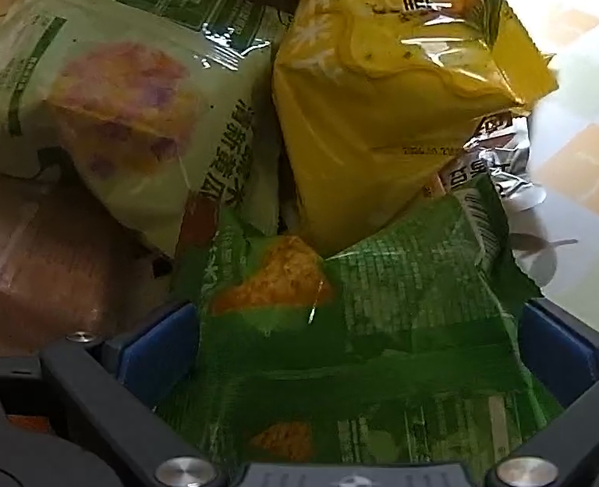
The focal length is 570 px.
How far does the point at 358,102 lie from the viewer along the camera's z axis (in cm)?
17.3

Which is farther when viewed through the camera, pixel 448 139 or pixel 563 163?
pixel 563 163

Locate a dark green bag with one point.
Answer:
(376, 332)

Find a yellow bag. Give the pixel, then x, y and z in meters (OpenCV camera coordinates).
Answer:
(399, 90), at (0.029, -0.044, 0.163)

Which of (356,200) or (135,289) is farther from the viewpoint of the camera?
(135,289)

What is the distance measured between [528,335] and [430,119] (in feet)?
0.247

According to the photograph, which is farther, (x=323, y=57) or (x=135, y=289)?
(x=135, y=289)

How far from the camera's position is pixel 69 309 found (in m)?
0.192

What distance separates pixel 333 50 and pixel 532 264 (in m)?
0.121

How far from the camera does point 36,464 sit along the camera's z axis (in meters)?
0.059

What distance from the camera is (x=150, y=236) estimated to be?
21.1 cm

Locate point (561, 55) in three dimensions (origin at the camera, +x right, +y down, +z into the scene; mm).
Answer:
(158, -111, 313)

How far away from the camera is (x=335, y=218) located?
0.198 m

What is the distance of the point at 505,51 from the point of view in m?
0.151

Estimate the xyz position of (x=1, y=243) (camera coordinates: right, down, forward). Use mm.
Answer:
(-109, 3, 193)

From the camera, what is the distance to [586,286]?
0.210 meters

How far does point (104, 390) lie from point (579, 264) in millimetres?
197

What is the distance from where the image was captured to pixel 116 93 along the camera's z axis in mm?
192

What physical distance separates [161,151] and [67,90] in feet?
0.132
